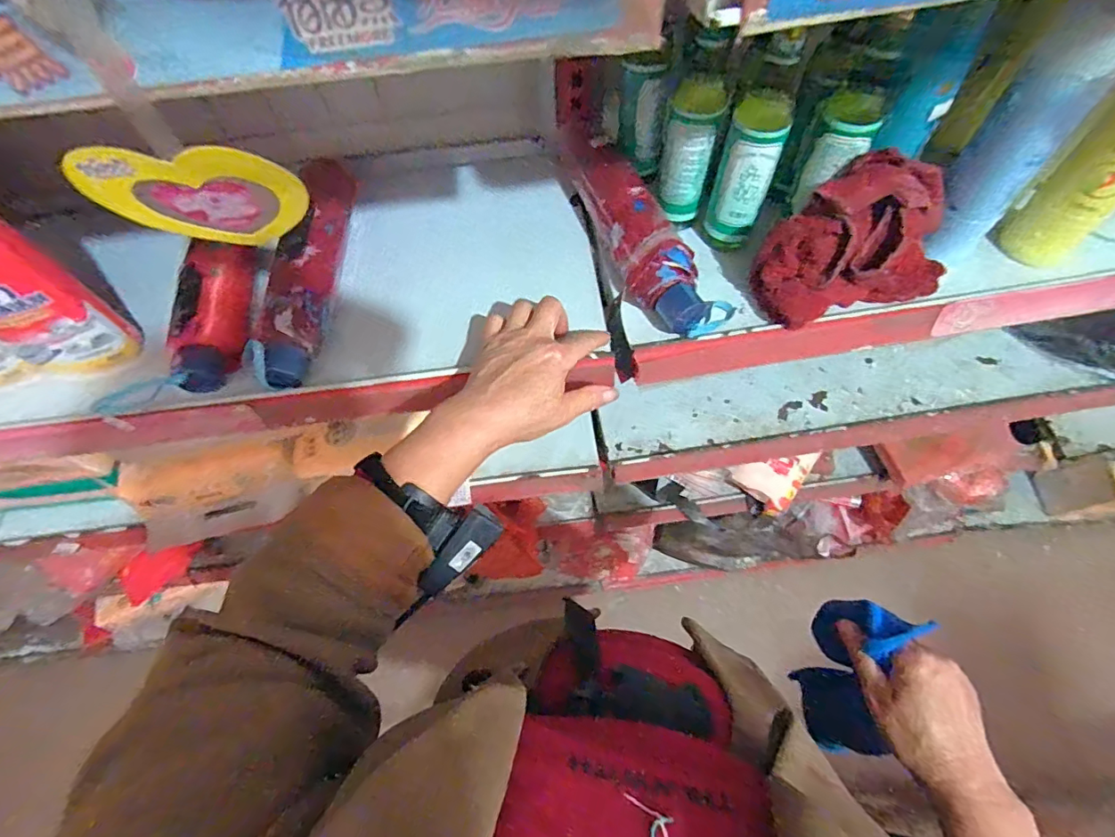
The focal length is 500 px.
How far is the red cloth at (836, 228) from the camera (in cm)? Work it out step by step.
Edge pixels: (750, 271), (945, 270)
Actual span ≈ 17.4 cm
Span in pixels = √((945 - 750)² + (271 - 270)²) = 195 px
Depth = focal length · actual span / span in pixels = 500 · 17.4 / 195 = 44.6 cm
